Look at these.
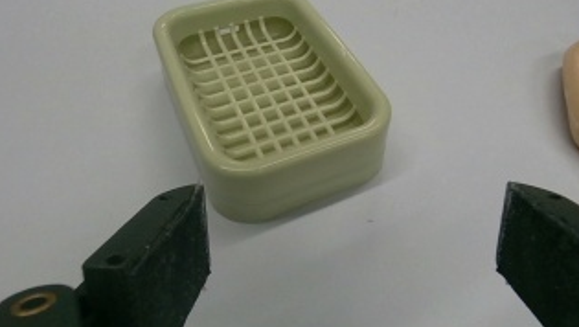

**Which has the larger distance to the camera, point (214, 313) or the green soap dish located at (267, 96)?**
The green soap dish located at (267, 96)

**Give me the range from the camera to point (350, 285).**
Approximately 155 mm

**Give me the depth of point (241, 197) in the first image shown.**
Approximately 162 mm

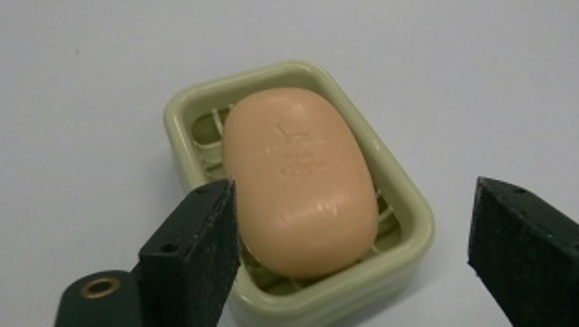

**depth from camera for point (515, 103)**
Approximately 241 mm

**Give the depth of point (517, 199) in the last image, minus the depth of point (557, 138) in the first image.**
-119 mm

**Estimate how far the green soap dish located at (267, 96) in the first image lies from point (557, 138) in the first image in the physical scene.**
Approximately 153 mm

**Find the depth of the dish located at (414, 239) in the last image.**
Approximately 149 mm

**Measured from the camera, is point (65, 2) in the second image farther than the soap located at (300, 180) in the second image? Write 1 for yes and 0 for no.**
1

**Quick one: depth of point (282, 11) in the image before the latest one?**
Approximately 230 mm

